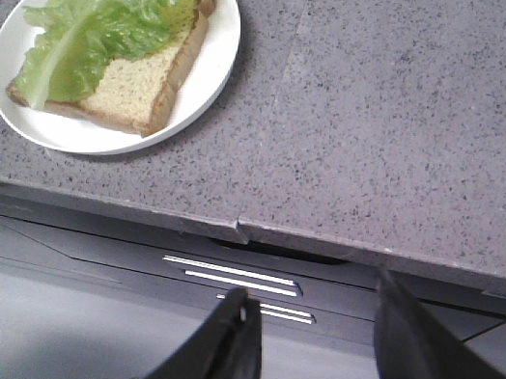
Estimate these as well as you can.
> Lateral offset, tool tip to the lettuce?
Left by 15 centimeters.
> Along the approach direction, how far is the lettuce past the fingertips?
25 centimeters.
